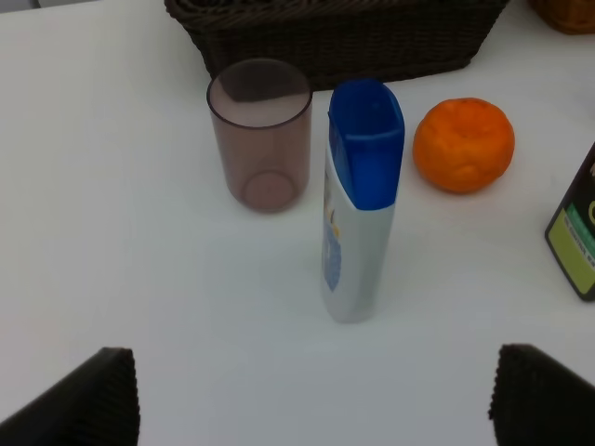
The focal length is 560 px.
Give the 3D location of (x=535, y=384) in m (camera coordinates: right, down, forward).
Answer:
(0.043, 0.029, 0.102)

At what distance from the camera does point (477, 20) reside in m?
0.484

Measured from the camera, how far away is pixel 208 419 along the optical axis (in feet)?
1.139

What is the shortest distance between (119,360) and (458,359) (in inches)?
11.96

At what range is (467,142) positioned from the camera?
0.409 metres

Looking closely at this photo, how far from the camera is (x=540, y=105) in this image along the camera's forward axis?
50.6cm

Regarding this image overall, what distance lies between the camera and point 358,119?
26.1cm

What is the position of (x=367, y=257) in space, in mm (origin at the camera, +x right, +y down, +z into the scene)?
(39, 20, 309)

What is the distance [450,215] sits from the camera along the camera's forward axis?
0.437 metres

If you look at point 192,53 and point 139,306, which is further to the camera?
point 192,53

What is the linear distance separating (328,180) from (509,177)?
223 millimetres

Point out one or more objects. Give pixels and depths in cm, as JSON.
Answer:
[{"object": "white blue-capped bottle", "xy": [358, 214], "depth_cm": 27.7}]

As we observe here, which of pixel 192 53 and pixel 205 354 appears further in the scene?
pixel 192 53

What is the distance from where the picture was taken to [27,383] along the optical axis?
0.360 m

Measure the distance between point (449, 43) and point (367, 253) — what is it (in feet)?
0.910

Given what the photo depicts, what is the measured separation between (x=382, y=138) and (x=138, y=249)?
235 mm

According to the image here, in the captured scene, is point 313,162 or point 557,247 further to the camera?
point 313,162

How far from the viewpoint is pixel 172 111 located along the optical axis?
1.651 feet
